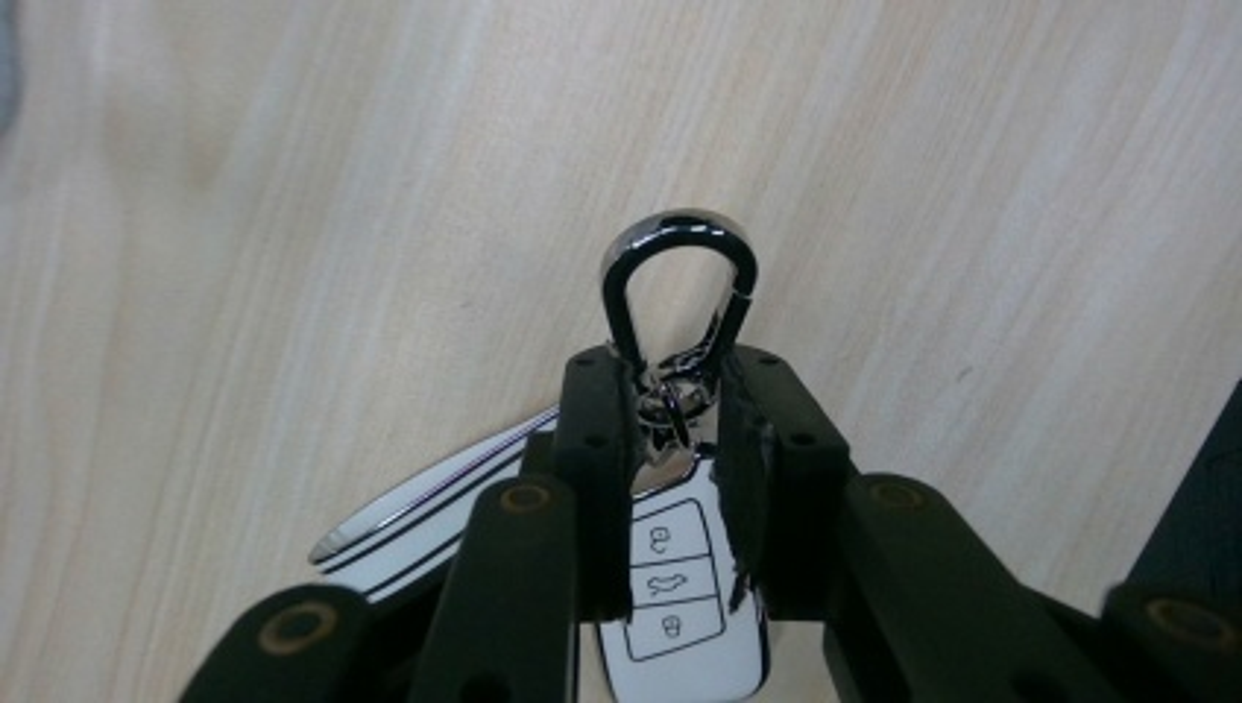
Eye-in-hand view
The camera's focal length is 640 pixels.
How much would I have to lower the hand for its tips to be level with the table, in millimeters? 41 millimeters
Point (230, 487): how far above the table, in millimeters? 0 millimeters
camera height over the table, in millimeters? 153 millimeters
